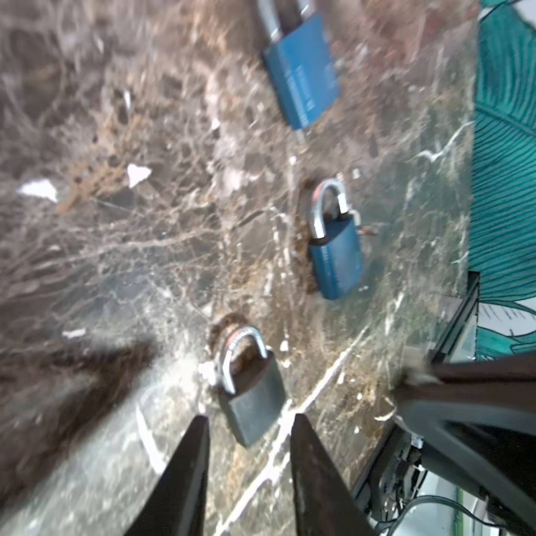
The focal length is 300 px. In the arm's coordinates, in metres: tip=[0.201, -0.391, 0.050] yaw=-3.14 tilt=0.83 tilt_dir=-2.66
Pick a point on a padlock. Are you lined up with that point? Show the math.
Padlock: pixel (253, 395)
Where the gripper would land if lowered vertically: (178, 386)
Offset right in the picture ≈ 0.029 m
Offset up in the picture ≈ -0.010 m
Picture right, in the arm's axes = (cos(yaw), sin(yaw)) = (cos(-3.14), sin(-3.14)) = (-1.000, -0.002)
Picture up, in the arm's axes = (-sin(yaw), cos(yaw)) = (0.002, -1.000)
Move = offset right * picture right + offset up * picture up = 0.029 * (-1.000, -0.002) + (-0.010) * (0.002, -1.000) = (-0.029, 0.010) m
Target = tip + move = (0.201, -0.391) + (-0.029, 0.010) = (0.172, -0.381) m
Length of the move = sqrt((-0.029)^2 + 0.010^2) = 0.031 m
Lined up (within 0.02 m)? 0.031 >= 0.02, so no
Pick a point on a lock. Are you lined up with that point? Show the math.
Lock: pixel (297, 58)
Where the gripper would land if lowered vertically: (178, 386)
Offset right in the picture ≈ 0.050 m
Offset up in the picture ≈ 0.125 m
Picture right, in the arm's axes = (cos(yaw), sin(yaw)) = (cos(-3.14), sin(-3.14)) = (-1.000, -0.002)
Picture up, in the arm's axes = (-sin(yaw), cos(yaw)) = (0.002, -1.000)
Move = offset right * picture right + offset up * picture up = 0.050 * (-1.000, -0.002) + 0.125 * (0.002, -1.000) = (-0.050, -0.125) m
Target = tip + move = (0.201, -0.391) + (-0.050, -0.125) = (0.151, -0.516) m
Length of the move = sqrt((-0.050)^2 + (-0.125)^2) = 0.135 m
Lined up (within 0.02 m)? 0.135 >= 0.02, so no
